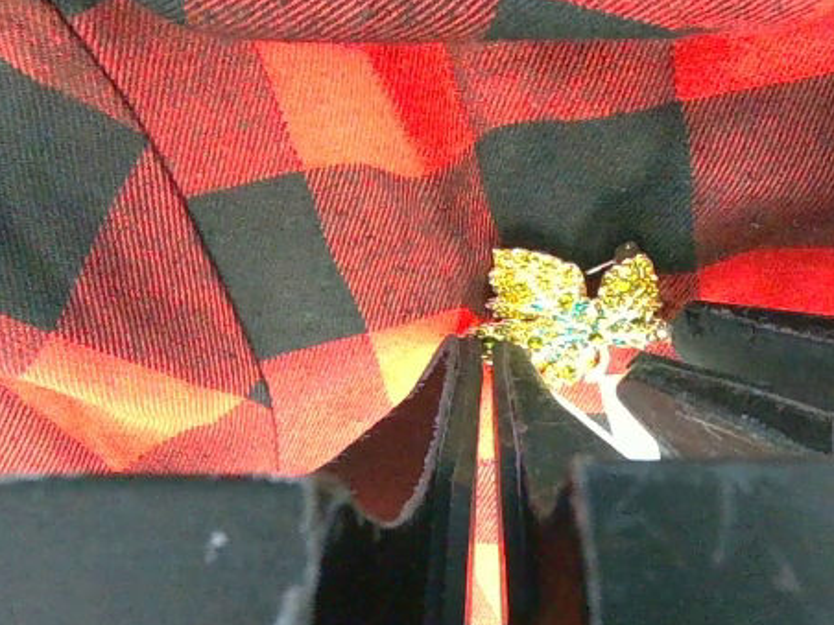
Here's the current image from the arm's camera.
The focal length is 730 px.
Prompt: Estimate the distance from the camera to the small gold spiky brooch at (x=572, y=312).
A) 595 mm
B) 144 mm
C) 293 mm
Response: B) 144 mm

Prompt: How far forward of the tool tip is the garment at (x=333, y=94), along the tool axis?
Response: 18 mm

Prompt: Looking at the gripper, is the garment at (x=333, y=94) off to its left or its right?
A) left
B) right
Response: A) left

Prompt: What's the sideways correction so the jaws line up with the small gold spiky brooch at (x=572, y=312)?
Response: Right by 18 mm

